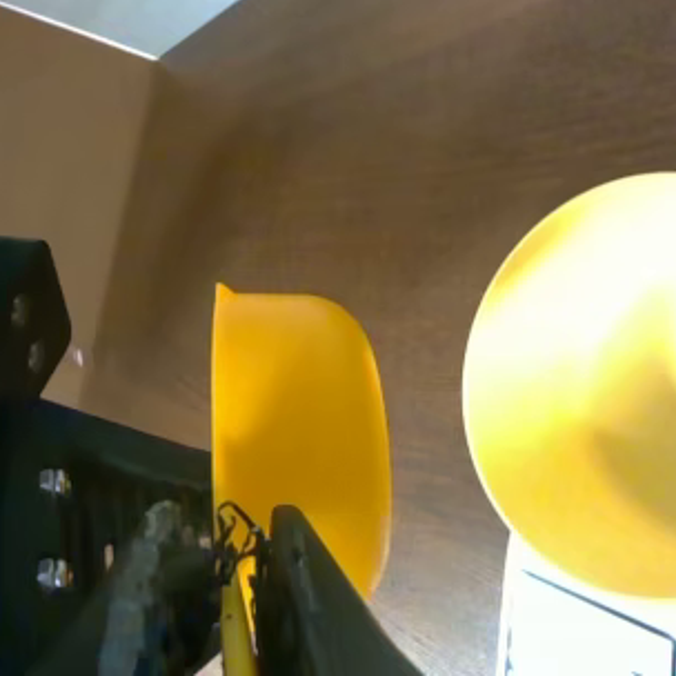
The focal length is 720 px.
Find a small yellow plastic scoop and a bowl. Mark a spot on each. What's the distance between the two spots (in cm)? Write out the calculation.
Small yellow plastic scoop: at (299, 412), depth: about 11.7 cm
Bowl: at (670, 379), depth: about 23.6 cm
Offset across the image: about 13.4 cm
Depth offset = 23.6 - 11.7 = 11.9 cm
Distance = sqrt(offset across the image^2 + depth offset^2) = sqrt(13.4^2 + 11.9^2) = 17.9 cm
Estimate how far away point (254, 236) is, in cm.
61.7
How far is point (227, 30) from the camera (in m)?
0.779
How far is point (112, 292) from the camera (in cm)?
93.8
